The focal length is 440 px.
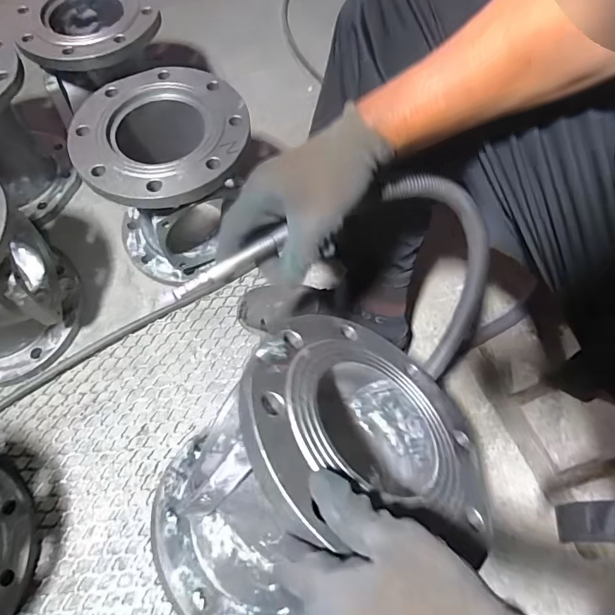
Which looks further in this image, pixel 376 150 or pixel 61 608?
pixel 61 608

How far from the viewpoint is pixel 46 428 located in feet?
2.07

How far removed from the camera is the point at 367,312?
60.1cm

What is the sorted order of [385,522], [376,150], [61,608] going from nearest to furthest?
[385,522]
[376,150]
[61,608]

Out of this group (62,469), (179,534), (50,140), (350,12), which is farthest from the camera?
(50,140)

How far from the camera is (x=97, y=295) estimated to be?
0.71m

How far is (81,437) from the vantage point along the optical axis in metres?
0.63

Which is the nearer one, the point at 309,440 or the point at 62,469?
the point at 309,440

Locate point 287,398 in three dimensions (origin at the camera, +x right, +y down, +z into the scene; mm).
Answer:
(-19, 72, 357)

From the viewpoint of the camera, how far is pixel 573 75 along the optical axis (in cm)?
30.7

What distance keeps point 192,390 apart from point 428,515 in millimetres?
413

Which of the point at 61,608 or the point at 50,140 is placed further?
the point at 50,140

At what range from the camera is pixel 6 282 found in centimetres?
50.9

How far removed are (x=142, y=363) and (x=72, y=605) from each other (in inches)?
12.52

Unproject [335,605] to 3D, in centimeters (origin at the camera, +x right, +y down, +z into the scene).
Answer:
(1.4, 16.7, 26.0)

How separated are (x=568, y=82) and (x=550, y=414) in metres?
0.51

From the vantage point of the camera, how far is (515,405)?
26.20 inches

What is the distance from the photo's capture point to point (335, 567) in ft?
0.89

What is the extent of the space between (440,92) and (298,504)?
30.3 cm

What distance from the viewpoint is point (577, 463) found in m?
0.66

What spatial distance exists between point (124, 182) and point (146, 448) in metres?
0.38

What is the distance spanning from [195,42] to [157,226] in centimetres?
72.2

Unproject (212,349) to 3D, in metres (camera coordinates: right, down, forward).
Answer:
(-0.157, 0.066, 0.698)
